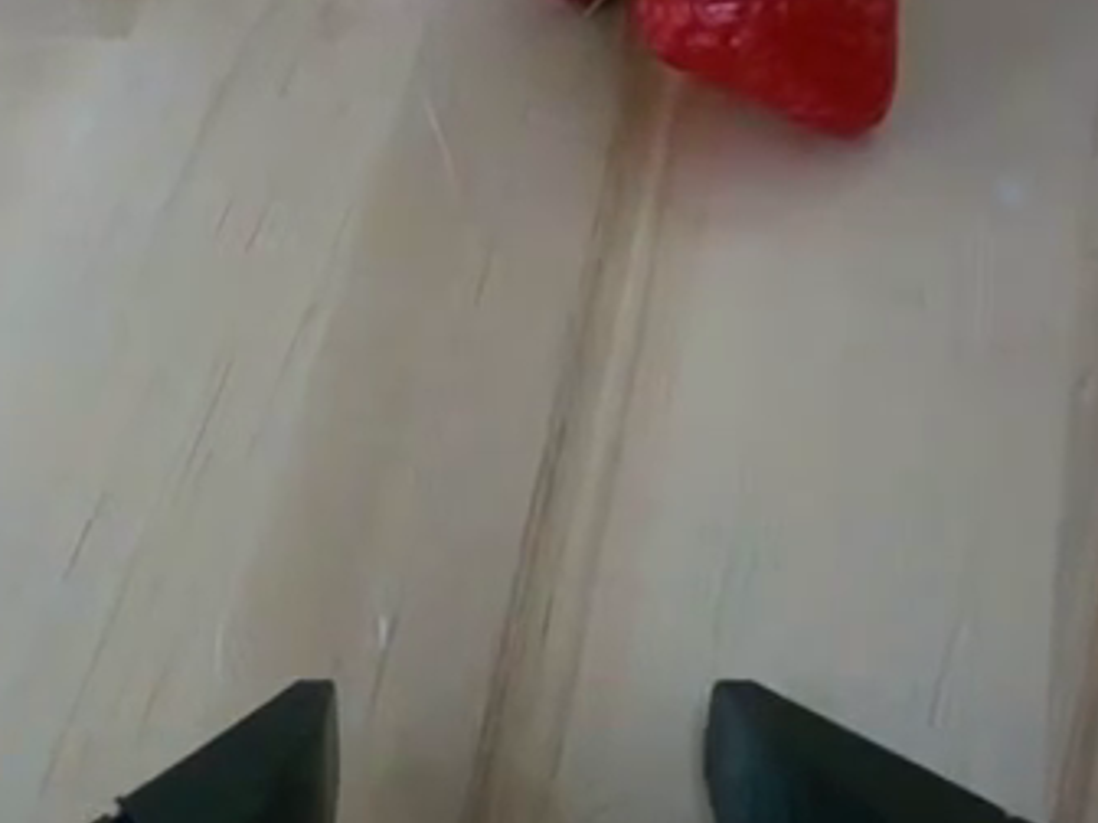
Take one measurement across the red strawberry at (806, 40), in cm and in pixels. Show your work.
Physical size ~ 2.9 cm
Endpoints: (645, 40), (897, 40)
Size in pixels = 897 - 645 = 252 px
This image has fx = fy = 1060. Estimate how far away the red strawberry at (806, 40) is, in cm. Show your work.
Distance from the camera = focal length * physical size / size in pixels = 1060 * 2.9 / 252 = 12.2 cm
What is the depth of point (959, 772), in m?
0.107
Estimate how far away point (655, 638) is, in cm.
11.6
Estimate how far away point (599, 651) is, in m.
0.116
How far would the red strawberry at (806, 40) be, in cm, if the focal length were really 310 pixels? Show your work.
Distance from the camera = focal length * physical size / size in pixels = 310 * 2.9 / 252 = 3.6 cm
